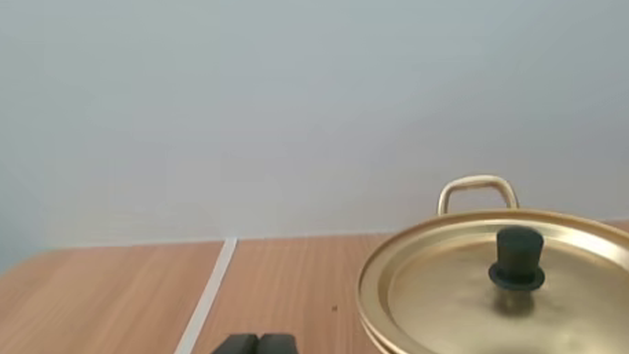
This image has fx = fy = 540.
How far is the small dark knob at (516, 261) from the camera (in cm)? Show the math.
Real size ≈ 3.2 cm
Endpoints: (516, 226), (516, 289)
Size in pixels = 289 − 226 = 63 px
Distance = focal length × real size / size in pixels = 540 × 3.2 / 63 = 27.4 cm
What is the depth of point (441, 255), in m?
0.325
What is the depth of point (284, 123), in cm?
46.0
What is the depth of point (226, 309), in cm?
41.6
